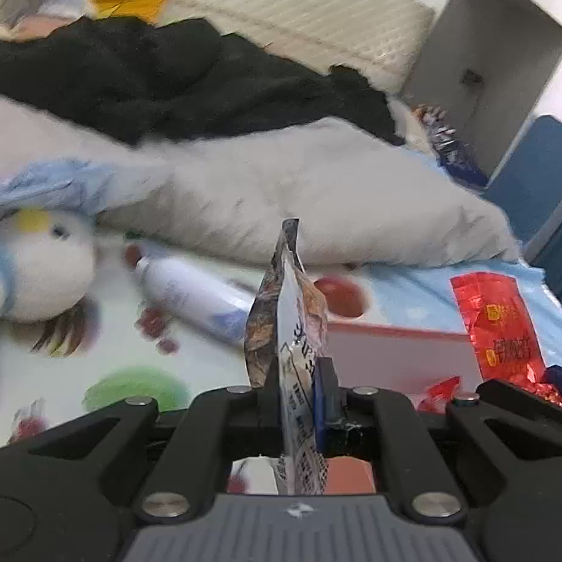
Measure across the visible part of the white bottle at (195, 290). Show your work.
Actual size ≈ 6.1 cm
Opposite edges: (182, 318), (205, 272)
Size in the image = sqrt((205 - 182)^2 + (318 - 272)^2) = 51 px
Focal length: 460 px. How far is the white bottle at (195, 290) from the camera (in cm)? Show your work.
Distance from the camera = focal length * actual size / size in the image = 460 * 6.1 / 51 = 55.0 cm
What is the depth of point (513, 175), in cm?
191.6
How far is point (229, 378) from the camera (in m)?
0.494
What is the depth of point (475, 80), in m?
2.110
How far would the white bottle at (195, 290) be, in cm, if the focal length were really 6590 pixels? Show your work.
Distance from the camera = focal length * actual size / size in the image = 6590 * 6.1 / 51 = 788.2 cm
